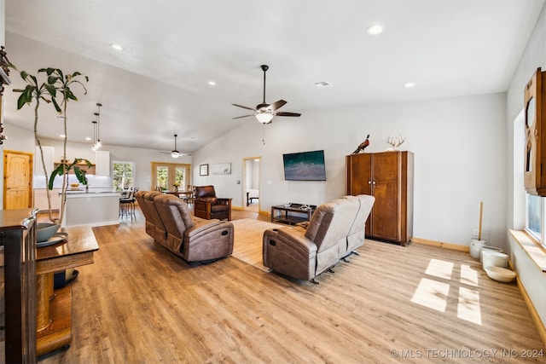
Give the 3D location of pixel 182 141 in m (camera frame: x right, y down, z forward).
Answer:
(-3.84, -1.74, 9.24)

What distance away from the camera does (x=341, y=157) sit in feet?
17.5

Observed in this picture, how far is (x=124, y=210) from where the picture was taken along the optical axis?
754 centimetres

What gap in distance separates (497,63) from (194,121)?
7.09m

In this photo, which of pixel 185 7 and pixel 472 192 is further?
pixel 472 192

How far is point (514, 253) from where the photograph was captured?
272 centimetres

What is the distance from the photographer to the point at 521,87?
2.59 metres

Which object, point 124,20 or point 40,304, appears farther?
point 124,20

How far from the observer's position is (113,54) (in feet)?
11.0

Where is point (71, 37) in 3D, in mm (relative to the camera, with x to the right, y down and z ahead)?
(-2811, -2009, 3021)

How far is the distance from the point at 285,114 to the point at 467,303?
3.48 meters

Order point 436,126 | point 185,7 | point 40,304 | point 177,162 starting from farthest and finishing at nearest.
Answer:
1. point 177,162
2. point 436,126
3. point 185,7
4. point 40,304

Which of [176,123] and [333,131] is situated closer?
[333,131]

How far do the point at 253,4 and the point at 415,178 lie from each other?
4.05m

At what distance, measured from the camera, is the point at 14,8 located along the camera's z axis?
8.36ft

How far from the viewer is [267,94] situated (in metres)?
4.70

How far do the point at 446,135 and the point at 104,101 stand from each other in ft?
24.9

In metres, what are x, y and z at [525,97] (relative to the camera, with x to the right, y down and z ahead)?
(1.60, -0.54, 1.38)

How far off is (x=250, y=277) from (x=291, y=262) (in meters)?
0.58

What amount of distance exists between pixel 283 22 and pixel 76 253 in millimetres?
2819

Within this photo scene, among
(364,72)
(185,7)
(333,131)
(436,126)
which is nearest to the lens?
(185,7)

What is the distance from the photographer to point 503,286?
2.51 meters

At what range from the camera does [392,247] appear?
3928mm
